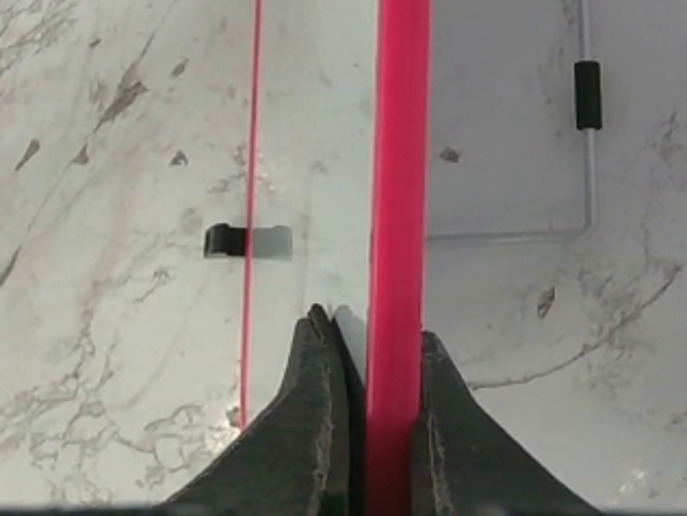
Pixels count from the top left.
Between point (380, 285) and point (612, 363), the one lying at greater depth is point (612, 363).
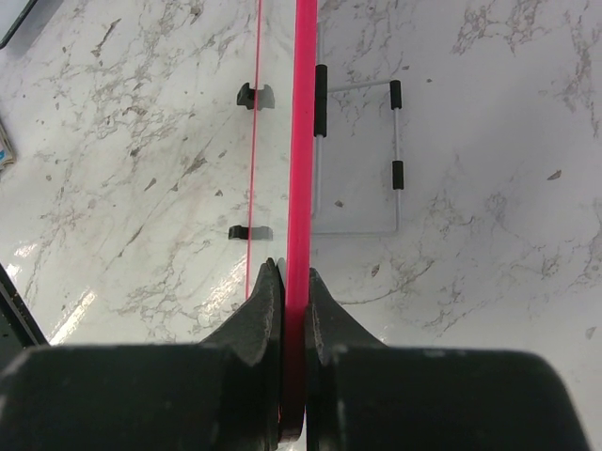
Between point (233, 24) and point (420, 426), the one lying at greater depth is point (233, 24).
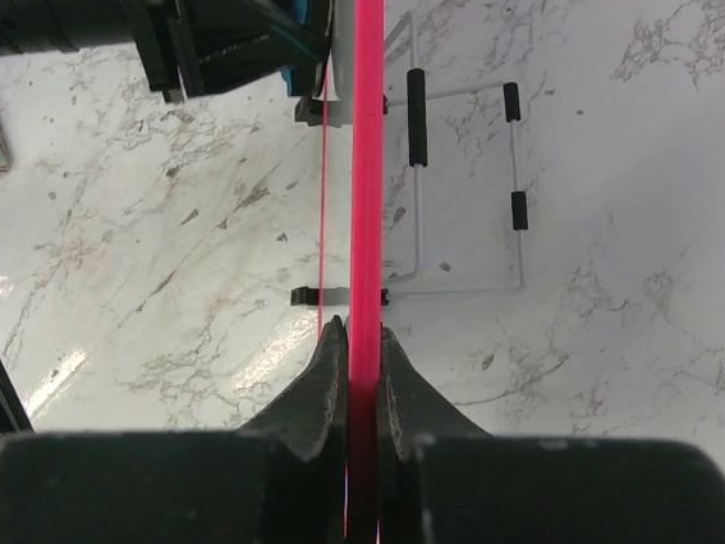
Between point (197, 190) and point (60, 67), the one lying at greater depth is point (60, 67).
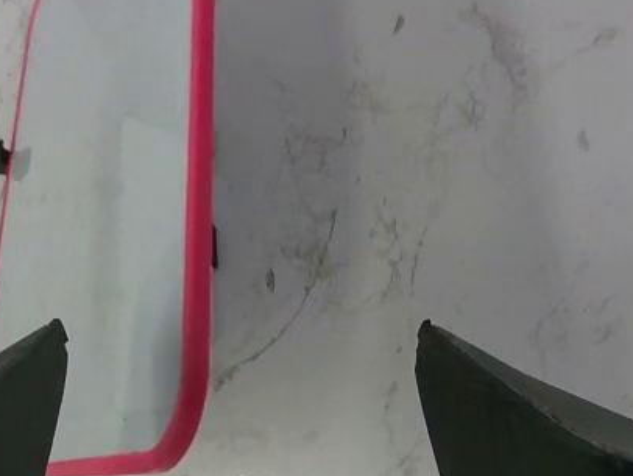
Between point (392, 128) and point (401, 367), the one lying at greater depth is point (392, 128).
